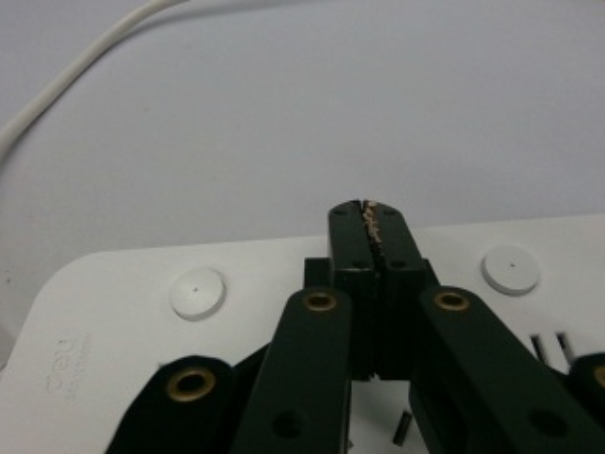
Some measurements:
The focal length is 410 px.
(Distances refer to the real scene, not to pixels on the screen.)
Query: Determine the distance from point (571, 21) to point (86, 318).
Result: ~29 cm
Query: Determine the distance from point (29, 184) to point (343, 46).
Result: ~17 cm
Query: Determine the distance from point (135, 55) to point (48, 335).
Result: ~19 cm
